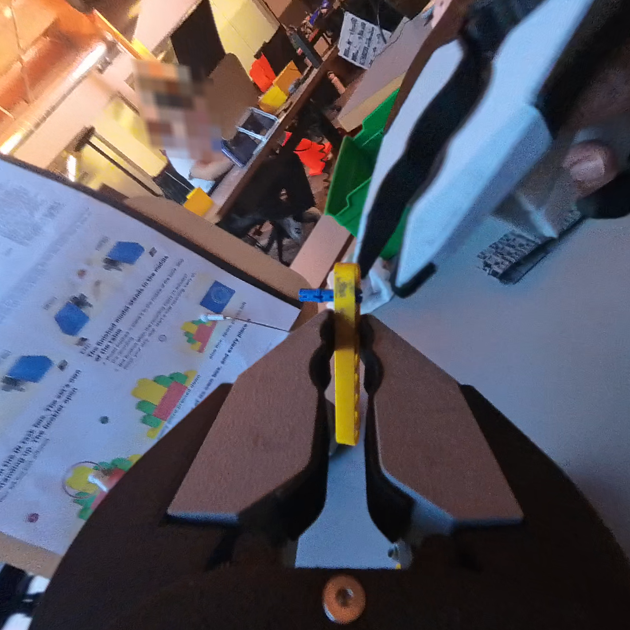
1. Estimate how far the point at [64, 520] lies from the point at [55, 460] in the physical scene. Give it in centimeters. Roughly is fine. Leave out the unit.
5
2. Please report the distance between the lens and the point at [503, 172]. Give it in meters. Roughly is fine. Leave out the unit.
0.11
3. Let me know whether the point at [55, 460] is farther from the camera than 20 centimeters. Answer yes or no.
Yes.
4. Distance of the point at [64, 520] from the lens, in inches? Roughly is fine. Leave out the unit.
12
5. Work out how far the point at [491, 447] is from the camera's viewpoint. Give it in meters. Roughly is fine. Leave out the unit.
0.07
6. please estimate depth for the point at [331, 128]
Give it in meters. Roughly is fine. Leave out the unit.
2.40
